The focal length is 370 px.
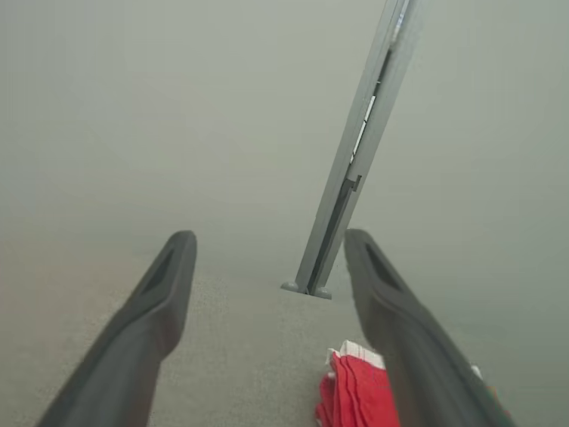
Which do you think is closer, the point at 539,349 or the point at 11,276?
the point at 11,276

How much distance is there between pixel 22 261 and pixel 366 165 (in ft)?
1.923

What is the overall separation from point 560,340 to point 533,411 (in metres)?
0.628

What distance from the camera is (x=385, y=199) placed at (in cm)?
76.4

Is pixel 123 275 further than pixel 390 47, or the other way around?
pixel 390 47

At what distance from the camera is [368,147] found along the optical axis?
0.733 meters

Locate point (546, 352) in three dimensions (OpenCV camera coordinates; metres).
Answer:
(0.624, 0.331, 0.876)

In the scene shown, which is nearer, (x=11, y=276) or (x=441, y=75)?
(x=11, y=276)

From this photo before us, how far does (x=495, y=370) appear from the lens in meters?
0.450

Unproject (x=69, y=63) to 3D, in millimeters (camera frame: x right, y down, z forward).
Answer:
(-387, -269, 656)

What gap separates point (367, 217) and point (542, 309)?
0.472 meters

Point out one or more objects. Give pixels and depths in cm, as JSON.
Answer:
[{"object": "garment", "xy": [357, 415], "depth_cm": 25.9}]

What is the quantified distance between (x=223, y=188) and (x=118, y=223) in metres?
0.228

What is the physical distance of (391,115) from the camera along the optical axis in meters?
0.714

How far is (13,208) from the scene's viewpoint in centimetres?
73.2

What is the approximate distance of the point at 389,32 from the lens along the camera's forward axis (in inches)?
26.32

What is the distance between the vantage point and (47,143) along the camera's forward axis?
69.7 cm

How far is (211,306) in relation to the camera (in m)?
0.413
